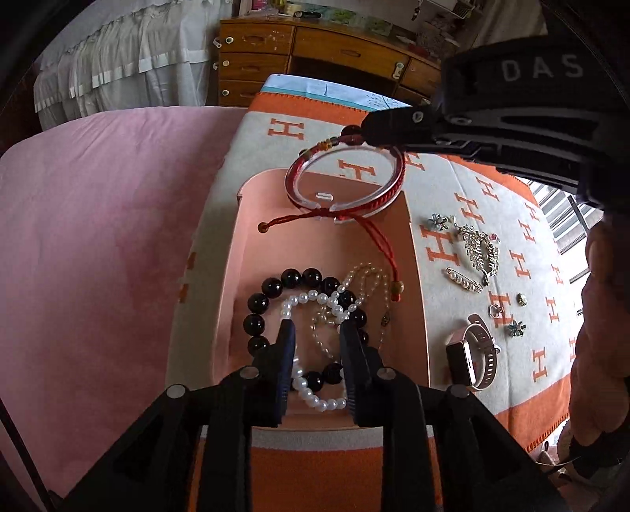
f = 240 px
Operator: Measure how far the spot at pixel (248,91) and the spot at pixel (513,199) are from each other. In centimeters, please. Answer in JSON.
Robot: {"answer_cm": 115.4}
Operator: Work out how far the spot at pixel (228,241) is from the camera's viewpoint. In centimeters, please. Answer in JSON.
Robot: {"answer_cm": 19.4}
Operator: What's the depth of the spot at pixel (383,217) in this frame in centimeters? Answer in JSON.
Robot: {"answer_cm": 21.7}
